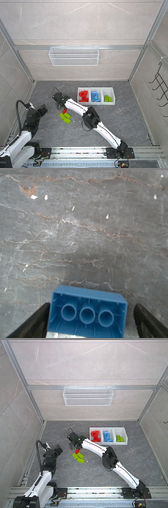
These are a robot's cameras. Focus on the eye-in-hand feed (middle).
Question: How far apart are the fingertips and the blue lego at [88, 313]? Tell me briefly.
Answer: The separation between the fingertips and the blue lego at [88, 313] measures 0.008 m.

